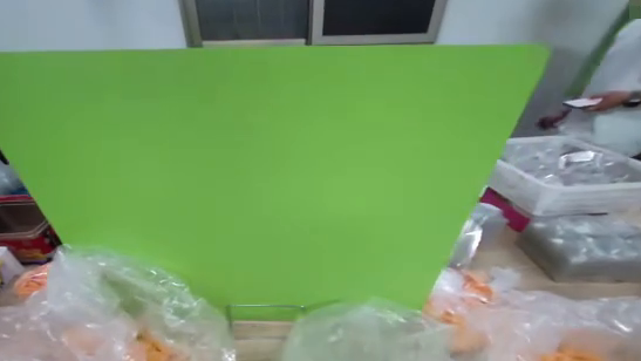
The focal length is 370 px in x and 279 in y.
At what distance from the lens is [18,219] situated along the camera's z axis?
0.93 metres

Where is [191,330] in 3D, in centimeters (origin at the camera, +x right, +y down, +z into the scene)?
(-18.3, 28.1, 46.2)

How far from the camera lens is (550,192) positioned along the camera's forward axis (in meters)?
0.95

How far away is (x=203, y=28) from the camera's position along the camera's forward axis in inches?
70.37

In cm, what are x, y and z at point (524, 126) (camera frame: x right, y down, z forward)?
(99.0, -31.7, 205.3)

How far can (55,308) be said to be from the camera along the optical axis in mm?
423

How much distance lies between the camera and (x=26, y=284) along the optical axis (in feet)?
2.09

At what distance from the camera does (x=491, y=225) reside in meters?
0.96

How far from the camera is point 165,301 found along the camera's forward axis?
509 mm

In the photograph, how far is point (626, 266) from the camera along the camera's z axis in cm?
85.0

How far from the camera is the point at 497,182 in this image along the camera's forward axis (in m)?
1.13

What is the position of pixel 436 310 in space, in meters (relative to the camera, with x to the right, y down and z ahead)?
(0.216, 0.322, 0.659)
